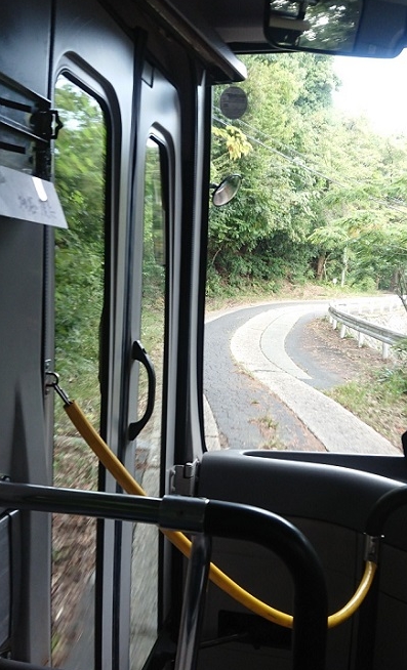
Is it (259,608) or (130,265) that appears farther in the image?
(130,265)

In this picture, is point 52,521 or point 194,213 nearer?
point 52,521

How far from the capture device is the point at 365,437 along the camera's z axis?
8.15 feet

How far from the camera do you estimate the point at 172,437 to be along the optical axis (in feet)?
8.63

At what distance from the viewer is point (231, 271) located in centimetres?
266

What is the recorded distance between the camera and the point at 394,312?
235 cm

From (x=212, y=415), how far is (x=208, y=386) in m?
0.14

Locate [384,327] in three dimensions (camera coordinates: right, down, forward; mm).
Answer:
(728, -31, 2379)

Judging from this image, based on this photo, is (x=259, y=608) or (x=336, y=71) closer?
(x=259, y=608)

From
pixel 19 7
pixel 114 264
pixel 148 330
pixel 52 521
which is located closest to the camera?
pixel 19 7

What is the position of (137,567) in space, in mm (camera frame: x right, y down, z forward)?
(-248, 879, 2263)

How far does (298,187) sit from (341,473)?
113 cm

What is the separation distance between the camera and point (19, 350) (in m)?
1.15

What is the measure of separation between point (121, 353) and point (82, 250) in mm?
424

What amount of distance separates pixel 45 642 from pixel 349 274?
5.67 feet

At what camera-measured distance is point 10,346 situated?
3.66ft

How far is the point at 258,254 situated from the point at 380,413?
0.83m

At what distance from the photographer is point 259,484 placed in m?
2.27

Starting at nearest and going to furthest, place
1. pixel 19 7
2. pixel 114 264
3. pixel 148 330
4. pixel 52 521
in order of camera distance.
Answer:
pixel 19 7 → pixel 52 521 → pixel 114 264 → pixel 148 330

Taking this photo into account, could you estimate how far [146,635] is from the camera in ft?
7.94

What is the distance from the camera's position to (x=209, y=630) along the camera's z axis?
2320 millimetres

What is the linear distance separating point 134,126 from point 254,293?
94cm

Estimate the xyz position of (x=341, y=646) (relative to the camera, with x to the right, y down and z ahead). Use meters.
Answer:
(0.49, 1.11, 2.11)
